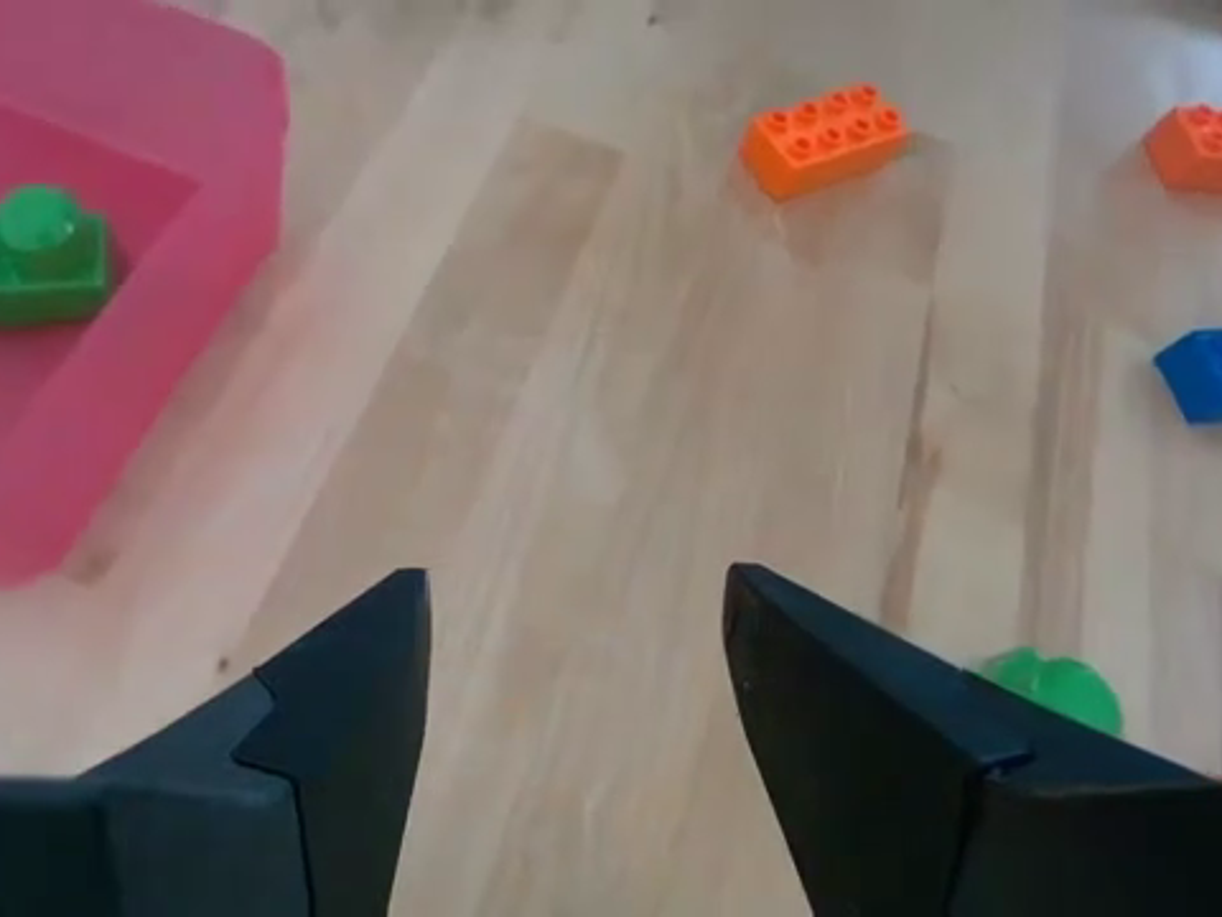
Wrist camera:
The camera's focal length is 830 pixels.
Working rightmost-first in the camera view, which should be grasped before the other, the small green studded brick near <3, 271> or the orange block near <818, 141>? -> the orange block
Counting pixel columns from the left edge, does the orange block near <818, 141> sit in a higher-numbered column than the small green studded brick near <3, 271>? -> yes
